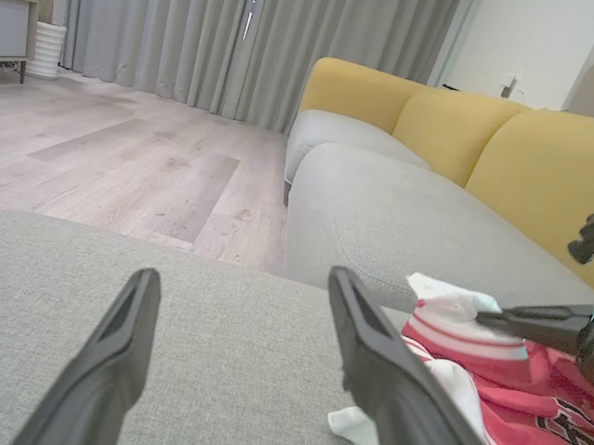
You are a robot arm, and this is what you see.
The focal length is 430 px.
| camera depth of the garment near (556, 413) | 1.1 feet |
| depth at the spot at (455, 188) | 4.7 feet |
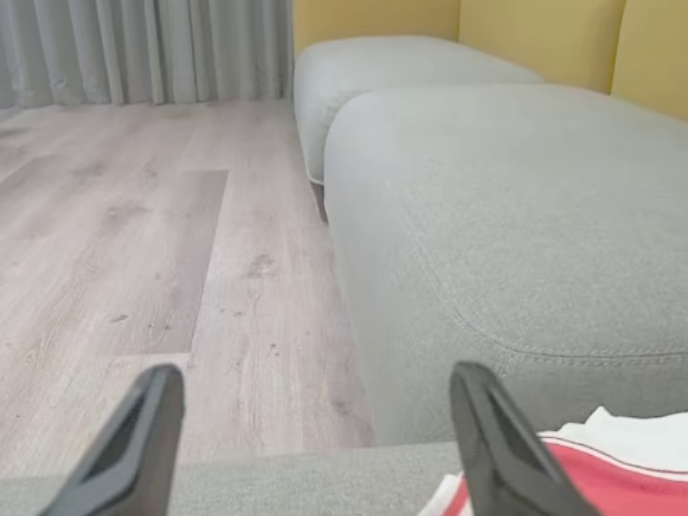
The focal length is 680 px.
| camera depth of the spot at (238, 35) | 11.0 feet |
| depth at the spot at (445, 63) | 5.9 feet |
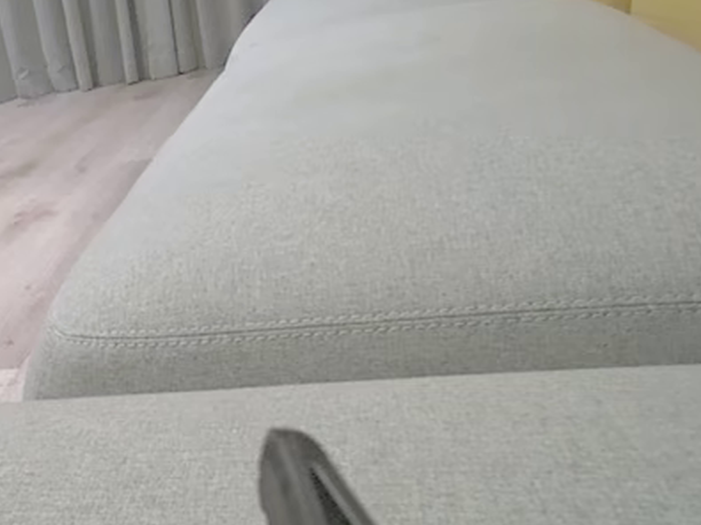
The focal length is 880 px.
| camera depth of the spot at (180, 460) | 1.0 feet |
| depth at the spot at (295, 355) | 1.7 feet |
